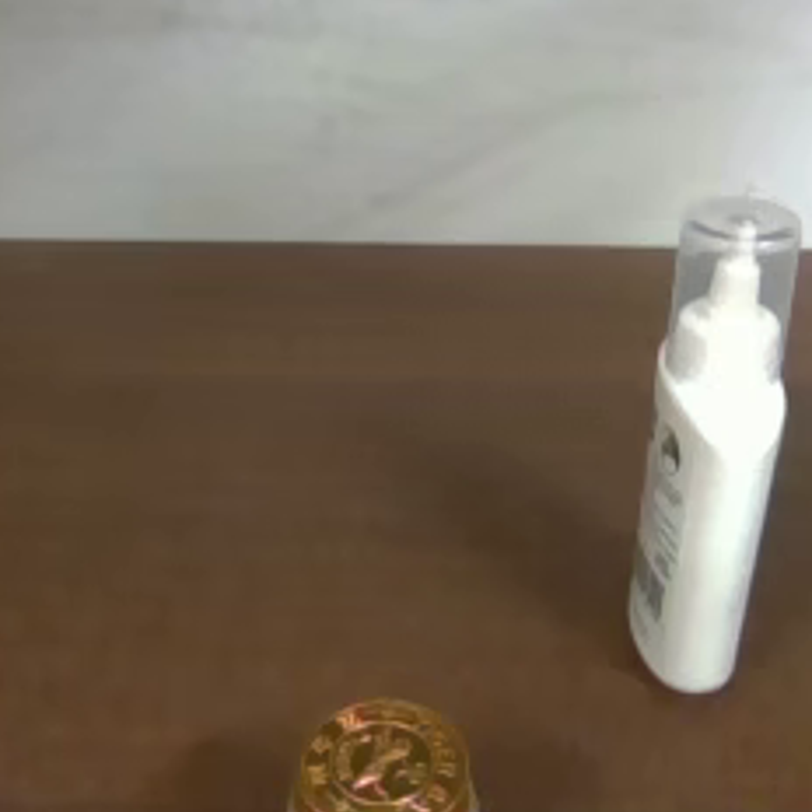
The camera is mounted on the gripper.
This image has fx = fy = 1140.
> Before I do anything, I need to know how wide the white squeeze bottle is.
The white squeeze bottle: about 32 mm.
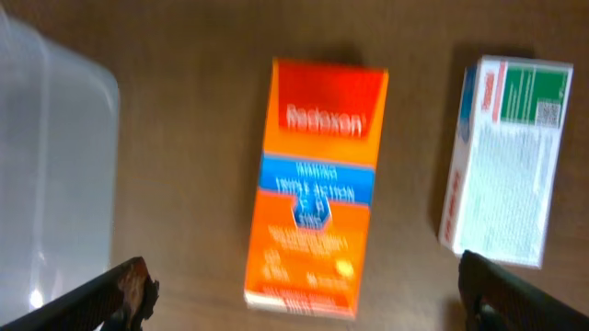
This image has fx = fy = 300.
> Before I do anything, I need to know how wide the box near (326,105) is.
The box near (326,105): about 67 mm.
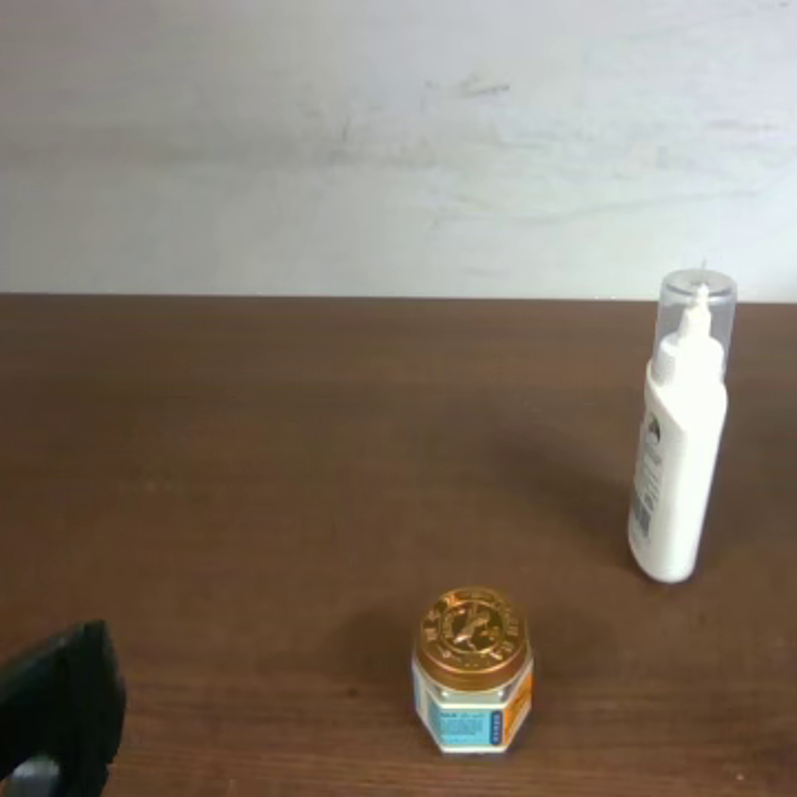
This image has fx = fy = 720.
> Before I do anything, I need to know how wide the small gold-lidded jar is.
The small gold-lidded jar: about 42 mm.
